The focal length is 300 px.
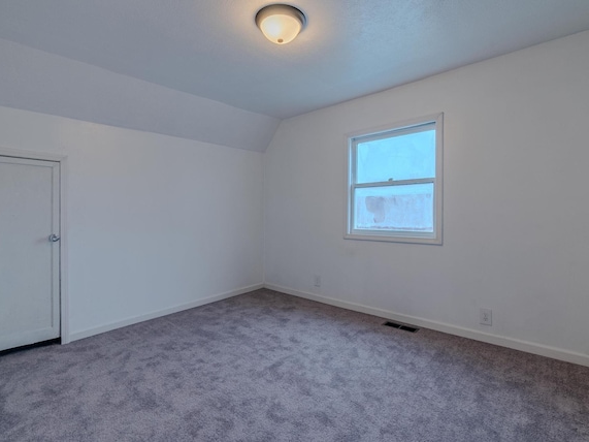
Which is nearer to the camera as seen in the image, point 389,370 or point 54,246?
point 389,370

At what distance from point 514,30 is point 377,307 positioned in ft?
9.01

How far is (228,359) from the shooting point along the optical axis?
241cm

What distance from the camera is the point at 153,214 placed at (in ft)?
11.3

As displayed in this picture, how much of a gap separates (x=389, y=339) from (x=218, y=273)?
2367 millimetres

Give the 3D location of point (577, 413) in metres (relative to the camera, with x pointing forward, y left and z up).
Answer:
(1.64, -1.64, -1.11)

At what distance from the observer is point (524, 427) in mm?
1563

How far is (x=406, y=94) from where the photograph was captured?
3.04m

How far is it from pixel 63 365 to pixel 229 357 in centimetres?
127

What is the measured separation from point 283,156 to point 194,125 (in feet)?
4.16

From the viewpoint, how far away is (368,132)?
3.36 meters

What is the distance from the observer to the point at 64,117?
284cm

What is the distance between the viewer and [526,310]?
2371 mm

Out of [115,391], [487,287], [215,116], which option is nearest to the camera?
[115,391]

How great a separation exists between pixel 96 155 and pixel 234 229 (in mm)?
1823

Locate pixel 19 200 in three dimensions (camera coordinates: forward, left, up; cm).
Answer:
(267, 236, 17)

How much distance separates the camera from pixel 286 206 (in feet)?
14.1

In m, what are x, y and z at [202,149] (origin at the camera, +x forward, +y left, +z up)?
(3.88, 1.17, 0.92)

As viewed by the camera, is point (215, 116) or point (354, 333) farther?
point (215, 116)

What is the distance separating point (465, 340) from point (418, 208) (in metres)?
1.32

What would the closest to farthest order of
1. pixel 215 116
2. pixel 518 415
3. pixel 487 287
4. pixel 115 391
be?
pixel 518 415, pixel 115 391, pixel 487 287, pixel 215 116

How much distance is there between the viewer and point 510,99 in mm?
2428
